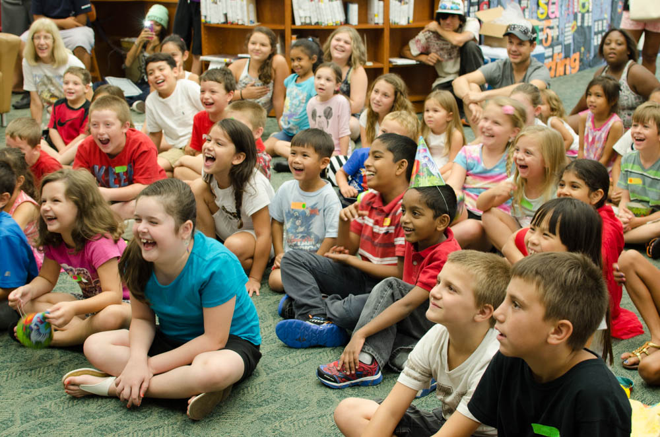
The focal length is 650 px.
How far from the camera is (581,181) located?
231 cm

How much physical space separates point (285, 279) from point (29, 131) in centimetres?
164

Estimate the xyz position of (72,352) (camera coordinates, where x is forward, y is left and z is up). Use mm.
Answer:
(2326, 923, -481)

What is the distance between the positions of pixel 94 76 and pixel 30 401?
5386 mm

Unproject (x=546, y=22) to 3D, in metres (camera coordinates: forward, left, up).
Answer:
(7.53, -2.51, 2.28)

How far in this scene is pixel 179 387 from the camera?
1888mm

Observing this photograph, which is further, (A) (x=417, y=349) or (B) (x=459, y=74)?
(B) (x=459, y=74)

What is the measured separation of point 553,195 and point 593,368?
5.15 ft

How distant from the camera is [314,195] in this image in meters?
2.79

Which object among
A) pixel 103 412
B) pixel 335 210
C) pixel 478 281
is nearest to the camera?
pixel 478 281

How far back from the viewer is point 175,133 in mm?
4309

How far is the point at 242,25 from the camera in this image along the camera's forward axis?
585 cm

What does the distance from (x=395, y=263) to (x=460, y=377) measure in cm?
93

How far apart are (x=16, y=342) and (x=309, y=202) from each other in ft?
4.12

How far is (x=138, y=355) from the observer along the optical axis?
193cm

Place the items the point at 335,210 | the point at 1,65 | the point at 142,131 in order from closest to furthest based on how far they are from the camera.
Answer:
the point at 335,210, the point at 142,131, the point at 1,65

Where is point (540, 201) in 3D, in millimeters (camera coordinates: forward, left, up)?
(2691, -874, 70)

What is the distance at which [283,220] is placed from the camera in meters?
2.88

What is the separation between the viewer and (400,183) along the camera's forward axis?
2.50 m

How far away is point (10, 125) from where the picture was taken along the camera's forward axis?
132 inches

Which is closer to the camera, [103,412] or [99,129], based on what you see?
[103,412]

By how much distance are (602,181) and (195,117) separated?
7.87ft

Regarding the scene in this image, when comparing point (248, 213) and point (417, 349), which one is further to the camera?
point (248, 213)
